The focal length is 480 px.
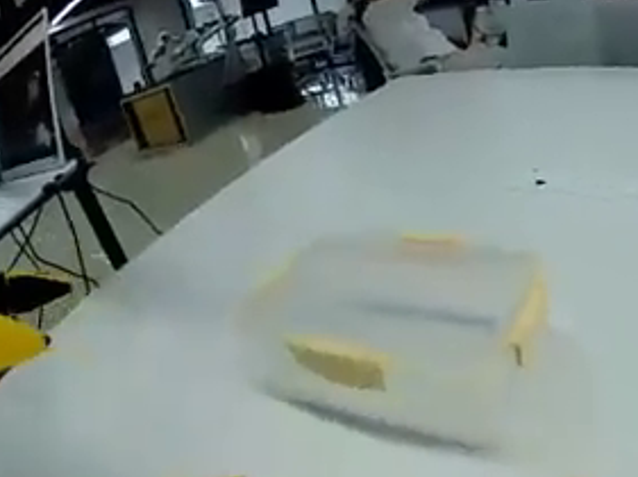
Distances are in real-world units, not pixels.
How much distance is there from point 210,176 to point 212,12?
3381mm

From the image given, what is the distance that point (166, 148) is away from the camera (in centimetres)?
449.9

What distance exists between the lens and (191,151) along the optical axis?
401.5 cm

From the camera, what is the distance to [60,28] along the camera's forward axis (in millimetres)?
4832

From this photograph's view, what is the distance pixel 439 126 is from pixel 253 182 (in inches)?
12.01

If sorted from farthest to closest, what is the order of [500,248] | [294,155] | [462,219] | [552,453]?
[294,155] > [462,219] > [500,248] > [552,453]

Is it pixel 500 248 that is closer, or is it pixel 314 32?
pixel 500 248

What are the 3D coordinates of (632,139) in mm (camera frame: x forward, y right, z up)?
(499, 388, 130)

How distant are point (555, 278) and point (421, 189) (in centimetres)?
23.0

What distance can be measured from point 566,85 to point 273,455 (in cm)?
77.3

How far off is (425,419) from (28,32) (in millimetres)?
764

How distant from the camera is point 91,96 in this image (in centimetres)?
526.5

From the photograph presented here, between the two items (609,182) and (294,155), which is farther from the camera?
(294,155)

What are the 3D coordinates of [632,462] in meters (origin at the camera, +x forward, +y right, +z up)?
(0.194, 0.163, -0.121)

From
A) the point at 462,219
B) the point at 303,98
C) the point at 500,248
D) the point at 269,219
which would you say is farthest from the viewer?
the point at 303,98

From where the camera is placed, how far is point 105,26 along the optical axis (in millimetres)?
5177

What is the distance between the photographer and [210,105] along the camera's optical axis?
455.6 cm

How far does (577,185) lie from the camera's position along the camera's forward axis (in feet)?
1.471

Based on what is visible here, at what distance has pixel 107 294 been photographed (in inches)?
22.92

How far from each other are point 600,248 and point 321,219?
1.018 feet

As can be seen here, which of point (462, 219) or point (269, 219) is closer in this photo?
point (462, 219)

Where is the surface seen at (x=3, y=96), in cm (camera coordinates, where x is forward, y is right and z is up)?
(71.6, -59.4, 25.9)

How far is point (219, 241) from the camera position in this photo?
23.40 inches
